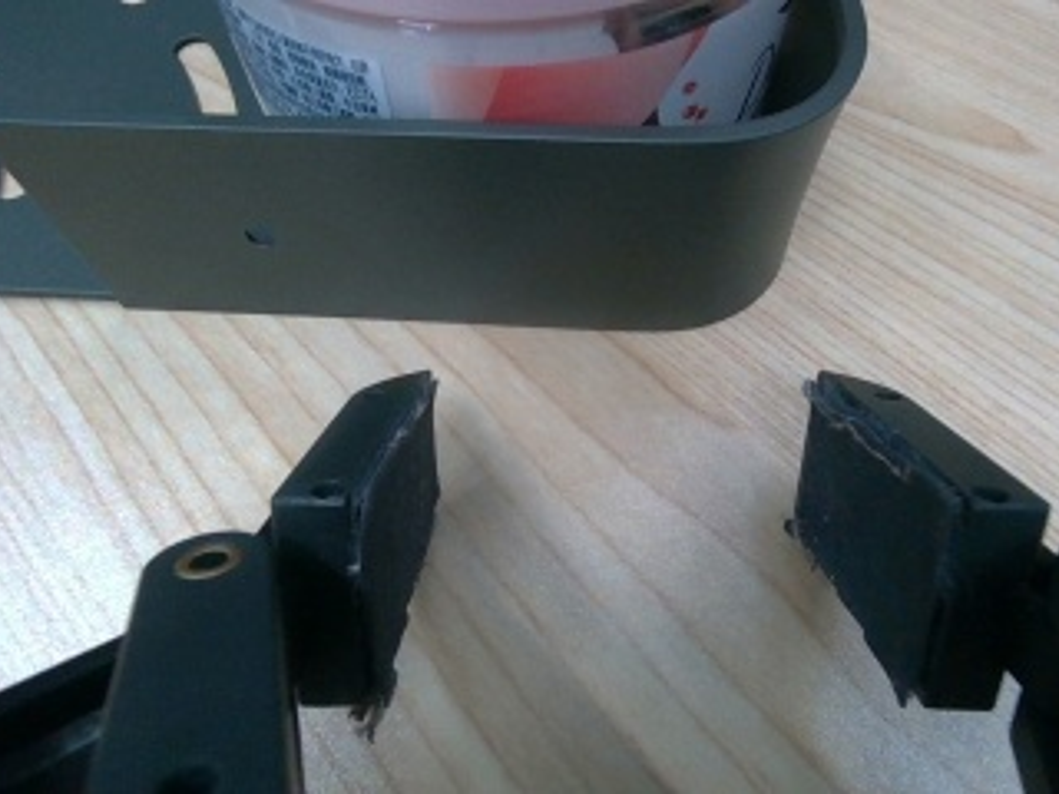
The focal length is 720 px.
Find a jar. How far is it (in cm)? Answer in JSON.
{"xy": [551, 61], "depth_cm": 8.7}
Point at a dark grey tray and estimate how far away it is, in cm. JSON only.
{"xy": [587, 226], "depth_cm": 10.3}
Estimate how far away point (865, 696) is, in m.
0.10
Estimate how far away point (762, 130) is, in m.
0.09
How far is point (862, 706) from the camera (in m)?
0.10
